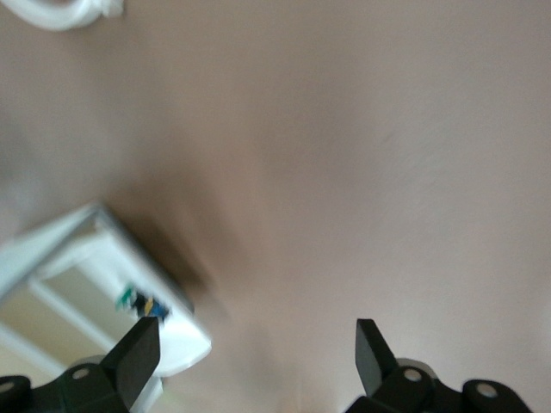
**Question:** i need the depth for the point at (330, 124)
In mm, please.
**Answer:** 358

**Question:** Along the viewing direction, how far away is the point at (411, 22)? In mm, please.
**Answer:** 280

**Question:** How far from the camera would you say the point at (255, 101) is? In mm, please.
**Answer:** 367

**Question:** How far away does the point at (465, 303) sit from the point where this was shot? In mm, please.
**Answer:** 451

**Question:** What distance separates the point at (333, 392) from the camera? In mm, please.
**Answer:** 728

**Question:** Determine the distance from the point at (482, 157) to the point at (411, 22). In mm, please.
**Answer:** 147

